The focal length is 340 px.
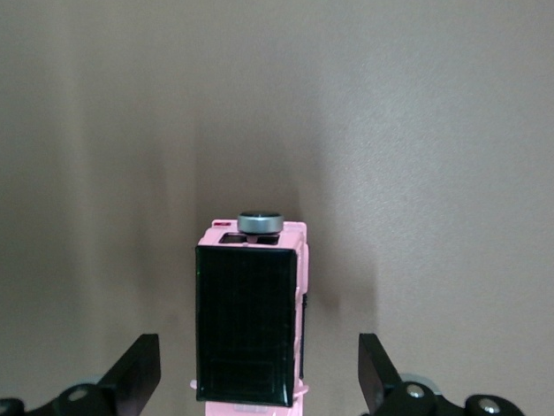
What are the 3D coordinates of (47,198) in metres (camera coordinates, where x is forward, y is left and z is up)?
(0.206, 0.138, 0.006)

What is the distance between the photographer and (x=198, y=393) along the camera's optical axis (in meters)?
0.15

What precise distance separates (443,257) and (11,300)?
262 millimetres

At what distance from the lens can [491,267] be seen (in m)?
0.19

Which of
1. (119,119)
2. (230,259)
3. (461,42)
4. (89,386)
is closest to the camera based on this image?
(89,386)

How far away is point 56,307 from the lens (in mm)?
213

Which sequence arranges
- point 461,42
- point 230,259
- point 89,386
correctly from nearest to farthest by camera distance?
point 89,386, point 230,259, point 461,42

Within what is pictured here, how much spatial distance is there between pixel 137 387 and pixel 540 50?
0.24 meters

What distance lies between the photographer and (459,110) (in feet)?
0.59

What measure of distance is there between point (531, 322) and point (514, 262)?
0.04m

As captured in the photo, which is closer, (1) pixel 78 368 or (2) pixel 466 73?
(2) pixel 466 73

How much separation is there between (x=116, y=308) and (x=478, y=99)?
239 millimetres

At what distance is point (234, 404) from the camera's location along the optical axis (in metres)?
0.16

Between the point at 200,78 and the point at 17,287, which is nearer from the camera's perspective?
the point at 200,78

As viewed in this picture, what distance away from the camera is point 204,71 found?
191 mm

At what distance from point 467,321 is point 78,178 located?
0.789ft

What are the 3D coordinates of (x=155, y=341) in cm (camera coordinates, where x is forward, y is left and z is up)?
(14.5, 5.2, -5.7)

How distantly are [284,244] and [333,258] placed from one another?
60 mm

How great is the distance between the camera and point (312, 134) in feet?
0.62

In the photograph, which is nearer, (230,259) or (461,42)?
(230,259)

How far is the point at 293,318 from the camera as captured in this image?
0.14 m

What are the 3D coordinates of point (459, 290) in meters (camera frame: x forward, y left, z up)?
(0.189, -0.103, -0.046)

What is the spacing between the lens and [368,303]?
7.65 inches
